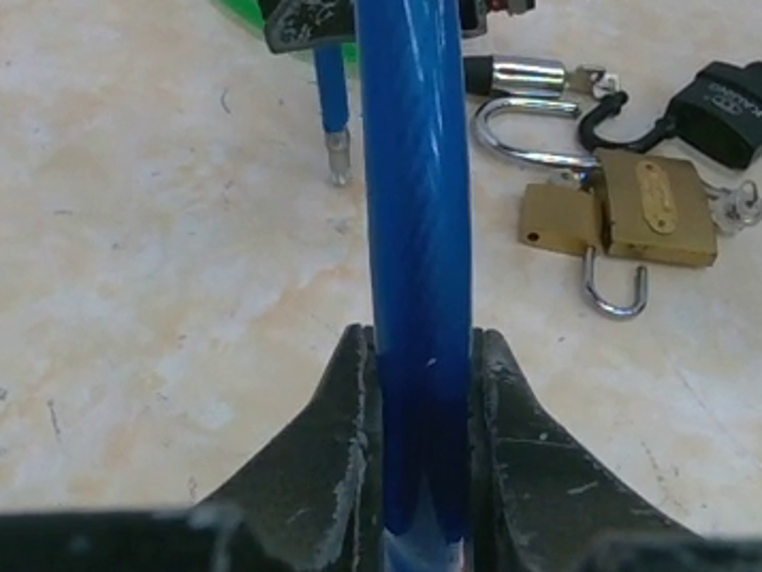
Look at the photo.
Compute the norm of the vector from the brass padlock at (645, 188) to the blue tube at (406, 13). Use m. Roughly 0.348 metres in a straight line.
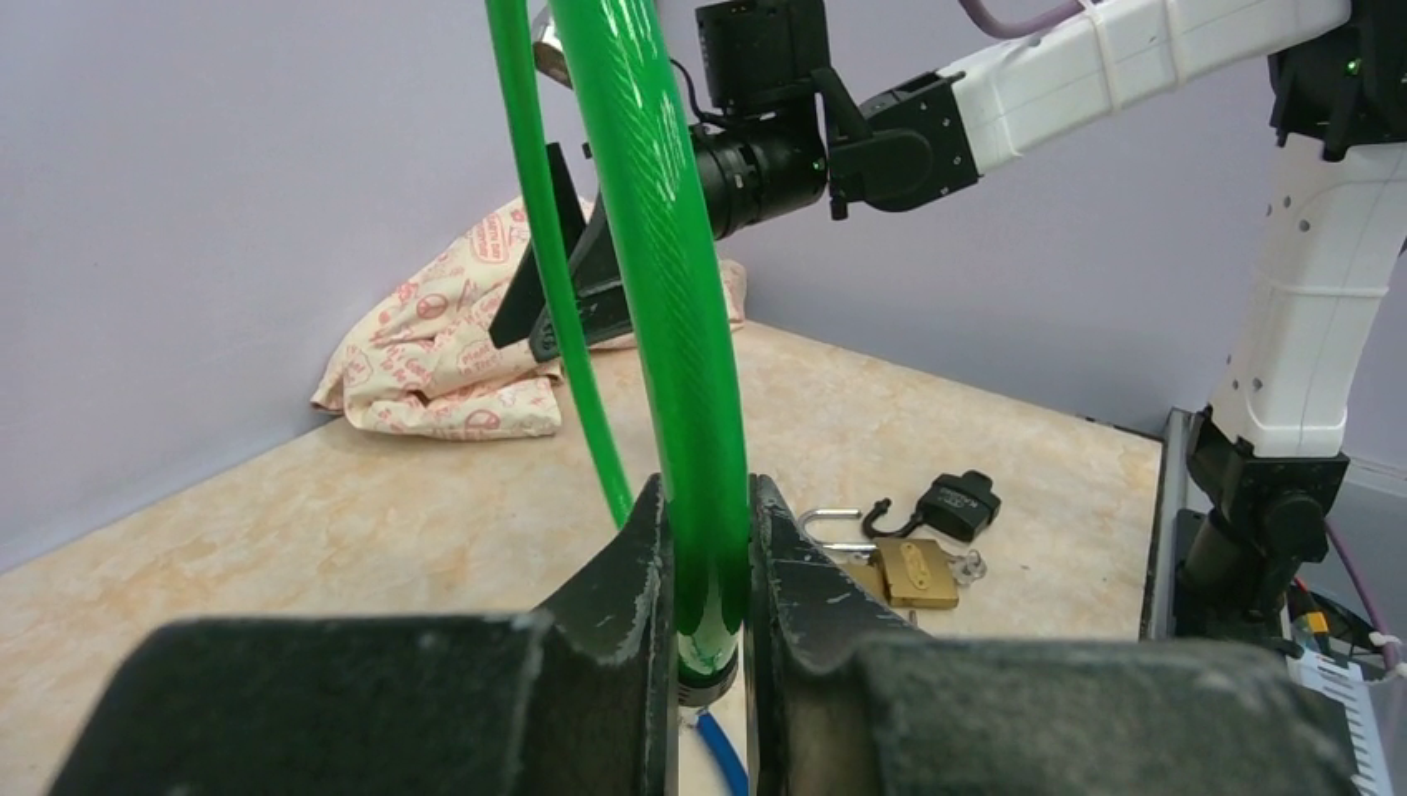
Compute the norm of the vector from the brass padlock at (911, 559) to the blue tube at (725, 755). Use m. Roughly 0.216 metres in a straight line.
